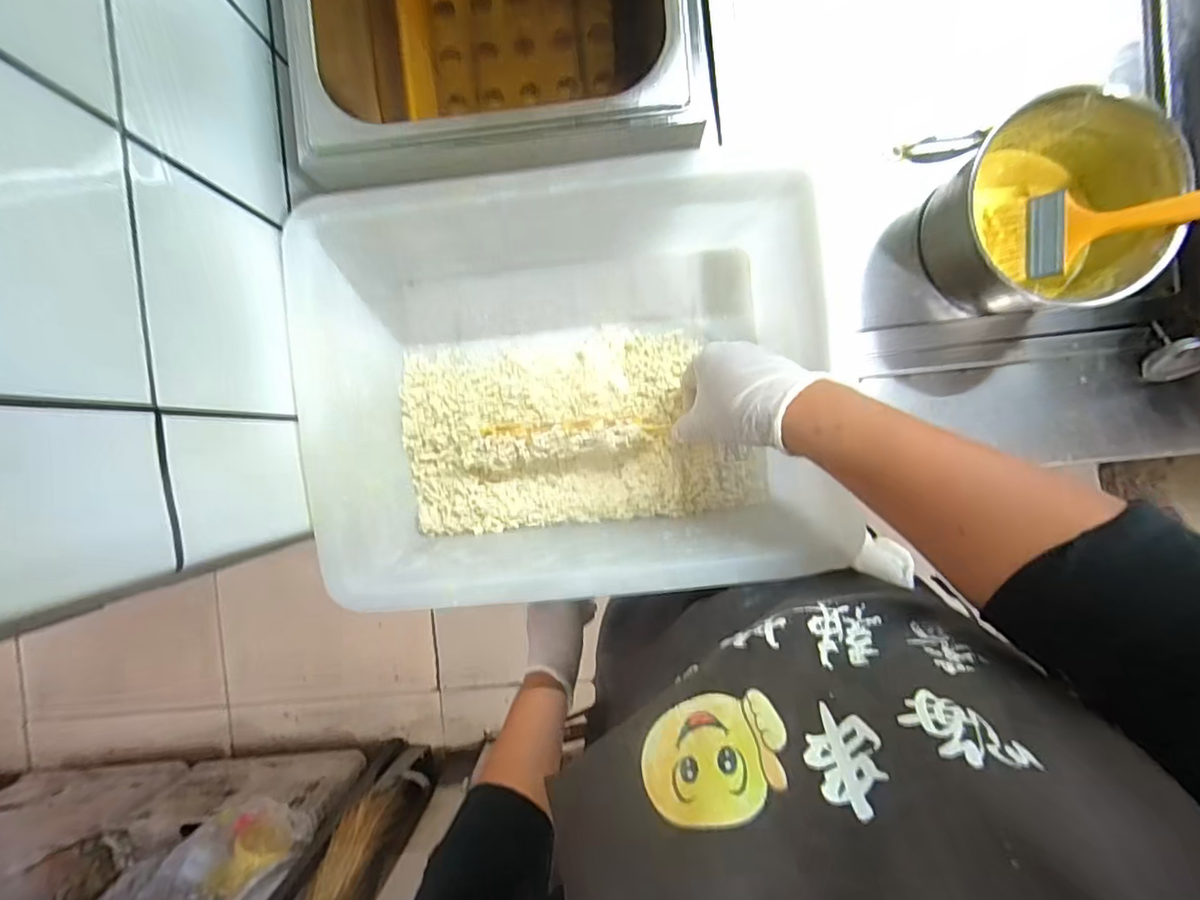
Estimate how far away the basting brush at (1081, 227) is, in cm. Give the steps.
Opposite edges: (1026, 221), (1199, 220)
Real size across the line of sight ≈ 15.0 cm
Size in pixels = √((1199 − 1026)² + (221 − 220)²) = 173 px
Focal length ≈ 540 px
Distance from the camera = focal length × real size / size in pixels = 540 × 15.0 / 173 = 46.8 cm
